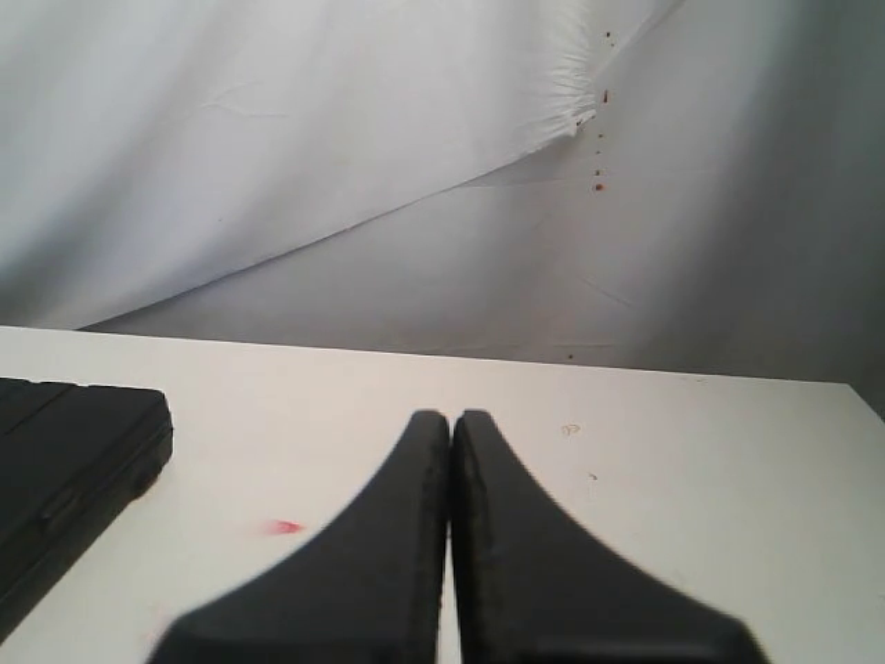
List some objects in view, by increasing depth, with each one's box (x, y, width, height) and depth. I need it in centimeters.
- black box: [0, 379, 171, 263], 42.7 cm
- white plastic sheet: [0, 0, 593, 326], 87.6 cm

